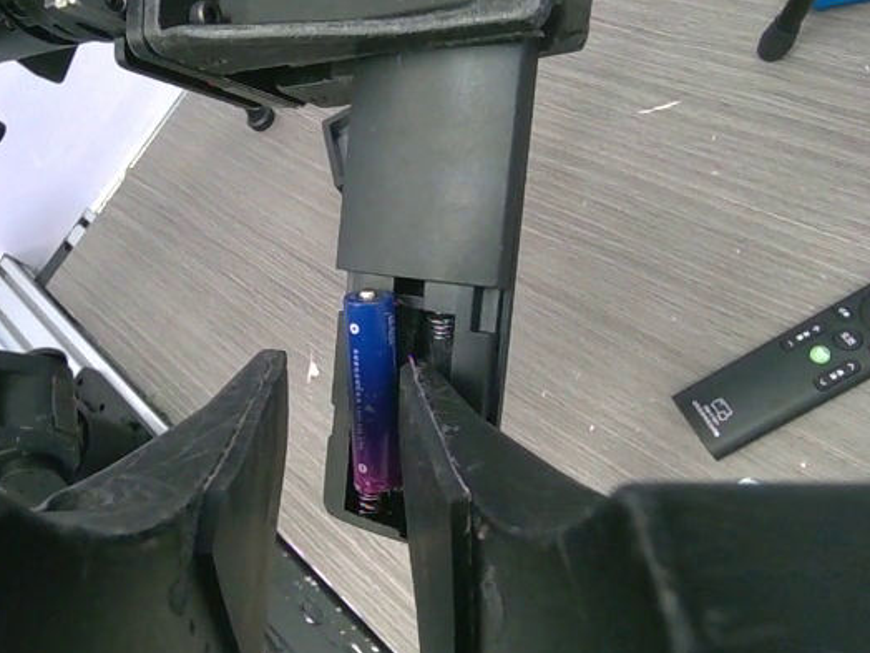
The buttoned remote at (840,349) is located 32.0 centimetres from the end effector's fingertips.
The bare spring at (440,329) sits 2.3 centimetres from the gripper's fingertips.
Straight-line range from the fingertips to the purple battery at (371,407): 0.9 centimetres.
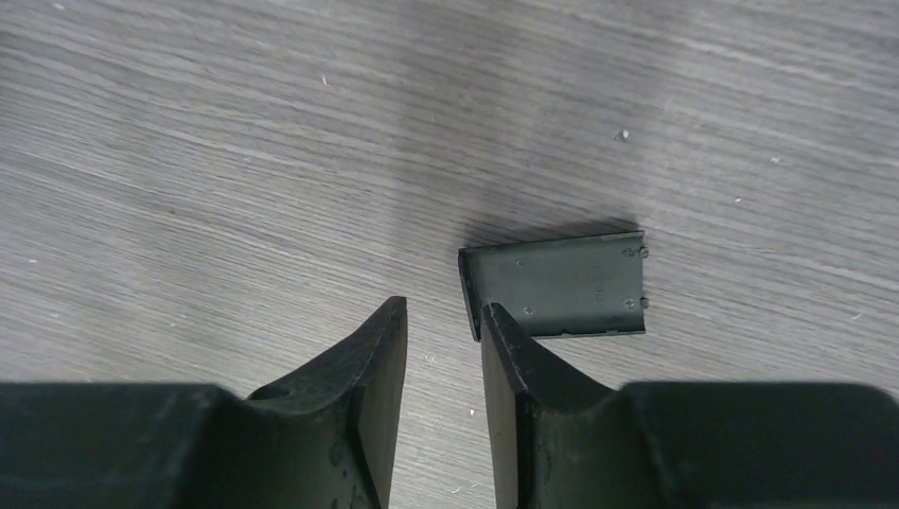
The cover at (557,286) is located 4.4 centimetres from the end effector's fingertips.
